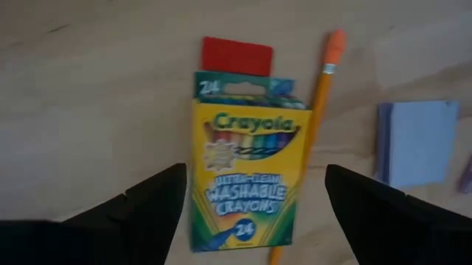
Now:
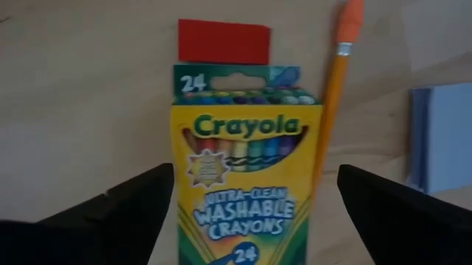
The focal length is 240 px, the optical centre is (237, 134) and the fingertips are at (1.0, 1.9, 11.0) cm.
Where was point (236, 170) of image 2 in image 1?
[242, 157]
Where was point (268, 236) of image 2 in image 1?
[263, 214]
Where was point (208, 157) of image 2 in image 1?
[221, 146]
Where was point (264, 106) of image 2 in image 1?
[268, 108]
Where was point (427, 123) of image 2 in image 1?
[390, 131]
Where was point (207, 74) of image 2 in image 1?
[221, 81]
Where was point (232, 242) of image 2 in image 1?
[234, 218]
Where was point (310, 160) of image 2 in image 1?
[299, 153]
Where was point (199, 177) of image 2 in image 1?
[212, 162]
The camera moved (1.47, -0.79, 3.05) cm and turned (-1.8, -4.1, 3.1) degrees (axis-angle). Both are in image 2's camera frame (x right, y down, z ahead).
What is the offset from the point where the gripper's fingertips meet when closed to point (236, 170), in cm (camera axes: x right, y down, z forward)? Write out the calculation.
Same point in image 1: (242, 157)
Lens distortion: small
With the camera's turn undone = (242, 157) rotated by (1.8, 4.1, -3.1) degrees = (260, 149)
Parallax in x = 260 − 236 = 24 px
Pixels from centre = 260 − 237 = 23 px
Depth = (focal length × move right − pixels from centre × move ahead) / parallax = (240 × 1.47 − 23 × 3.05) / 24 = (352.8 − 70.15) / 24 = 282.65 / 24 = 11.8 cm
Right of the camera = (x − centre x) × depth / focal length = (236 − 237) × 11.8 / 240 = 0.0 cm
Down from the camera = (y − centre y) × depth / focal length = (170 − 134) × 11.8 / 240 = 1.8 cm
From the fingertips = (right, down, depth) − fingertips = (0.0, 1.8, 11.8) − (1.0, 1.9, 11.0) = (-1.0, -0.1, 0.8) cm
Between the fingers? maybe
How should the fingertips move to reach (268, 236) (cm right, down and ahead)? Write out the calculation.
Same point in image 1: (263, 214)
Lens distortion: small
With the camera's turn undone = (263, 214) rotated by (1.8, 4.1, -3.1) degrees = (284, 205)
Parallax in y = 205 − 236 = -31 px
Pixels from centre = 205 − 134 = 71 px
Depth = (focal length × move down − pixels from centre × move ahead) / parallax = (240 × (-0.79) − 71 × 3.05) / (-31) = (-189.6 − 216.55) / (-31) = -406.15 / (-31) = 13.1 cm
Right of the camera = (x − centre x) × depth / focal length = (268 − 237) × 13.1 / 240 = 1.7 cm
Down from the camera = (y − centre y) × depth / focal length = (236 − 134) × 13.1 / 240 = 5.6 cm
From the fingertips = (right, down, depth) − fingertips = (1.7, 5.6, 13.1) − (1.0, 1.9, 11.0) = (0.7, 3.7, 2.1) cm
Between the fingers? no
